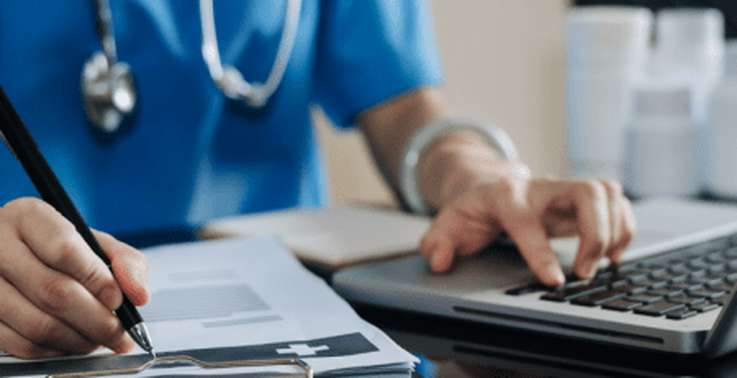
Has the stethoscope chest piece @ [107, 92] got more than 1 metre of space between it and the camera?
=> nope
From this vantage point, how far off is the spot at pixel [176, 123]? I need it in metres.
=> around 0.779 metres
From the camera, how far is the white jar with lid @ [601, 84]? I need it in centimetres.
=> around 96.8 centimetres
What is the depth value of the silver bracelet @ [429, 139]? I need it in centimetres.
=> around 78.7 centimetres
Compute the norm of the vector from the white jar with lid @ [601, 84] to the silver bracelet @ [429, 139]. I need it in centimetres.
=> around 24.0 centimetres
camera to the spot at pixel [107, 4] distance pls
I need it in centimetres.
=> around 73.0 centimetres
